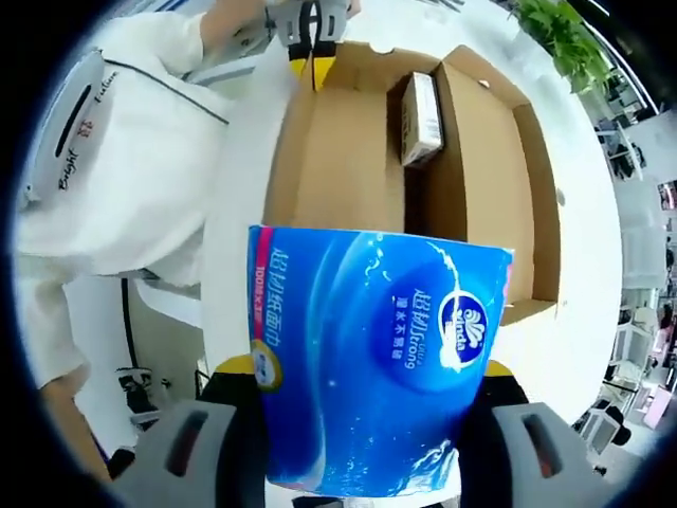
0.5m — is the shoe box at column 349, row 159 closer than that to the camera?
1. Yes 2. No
1
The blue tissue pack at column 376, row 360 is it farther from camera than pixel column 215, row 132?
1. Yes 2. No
2
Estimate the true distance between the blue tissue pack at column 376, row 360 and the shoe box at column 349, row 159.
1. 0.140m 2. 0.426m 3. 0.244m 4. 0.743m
3
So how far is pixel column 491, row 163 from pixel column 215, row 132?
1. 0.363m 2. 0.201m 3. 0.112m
1
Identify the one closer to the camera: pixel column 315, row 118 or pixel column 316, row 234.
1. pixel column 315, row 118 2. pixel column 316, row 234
2
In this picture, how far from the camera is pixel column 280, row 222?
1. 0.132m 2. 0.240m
2
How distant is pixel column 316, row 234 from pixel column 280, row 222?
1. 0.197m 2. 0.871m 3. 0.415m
1
